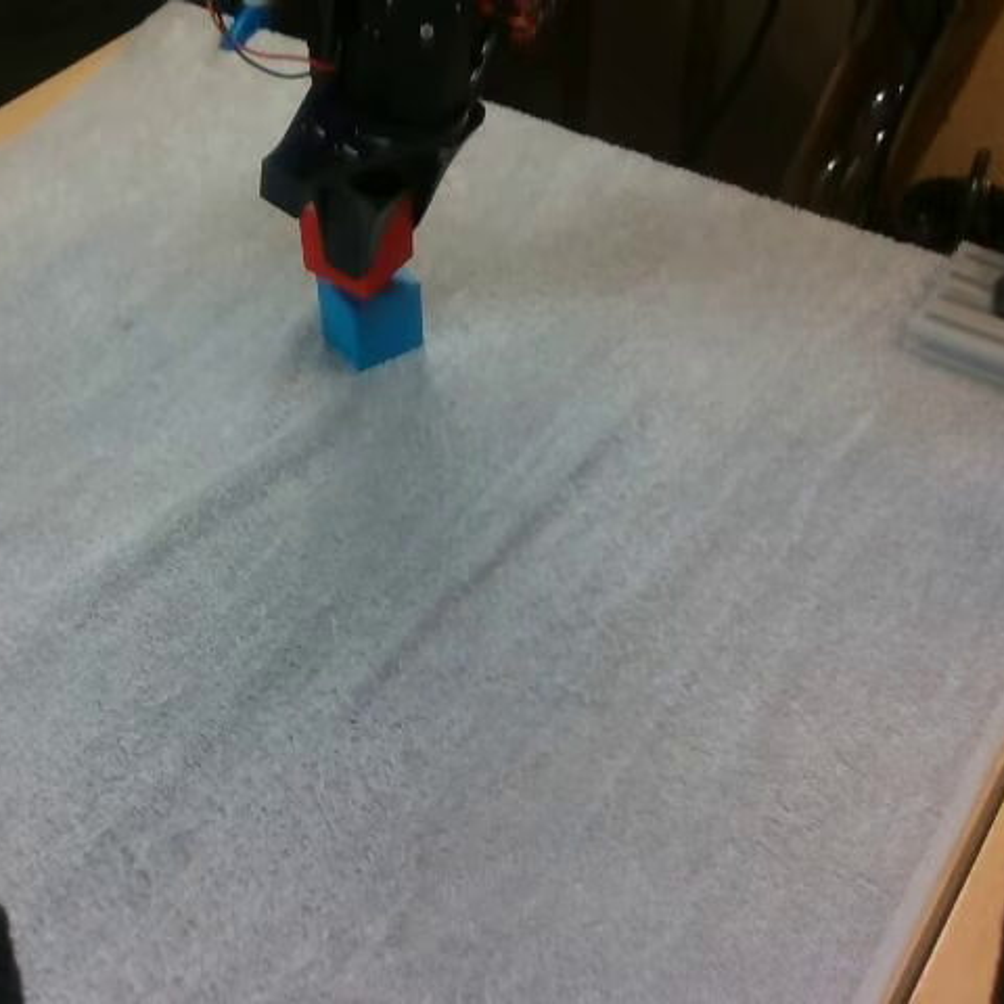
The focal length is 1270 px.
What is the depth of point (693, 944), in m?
0.448
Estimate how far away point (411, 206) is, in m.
0.572
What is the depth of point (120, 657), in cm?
54.3
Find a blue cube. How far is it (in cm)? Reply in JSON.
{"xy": [375, 329], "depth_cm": 64.6}
